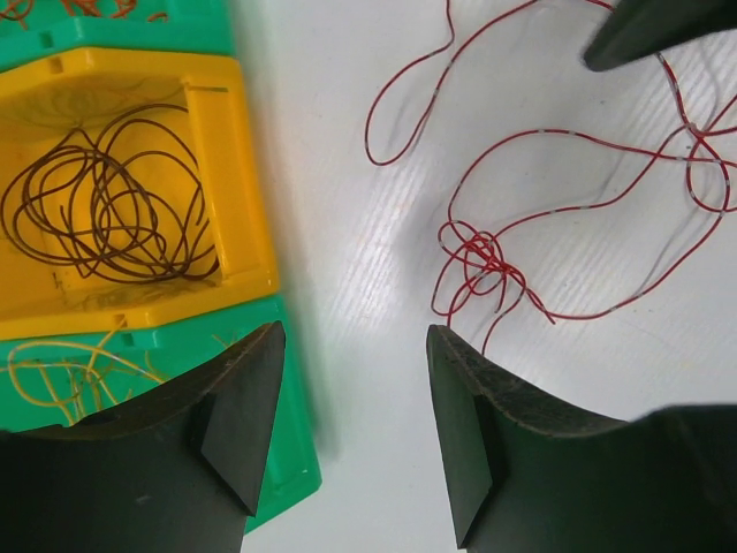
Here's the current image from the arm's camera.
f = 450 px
Question: Does the yellow bin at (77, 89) sit on the left-hand side of the gripper in this picture?
1) Yes
2) No
Answer: 1) Yes

Question: How far should the end effector advance along its axis to be level with the yellow bin?
1) 243 mm
2) 526 mm
3) 52 mm
4) 112 mm
Answer: 4) 112 mm

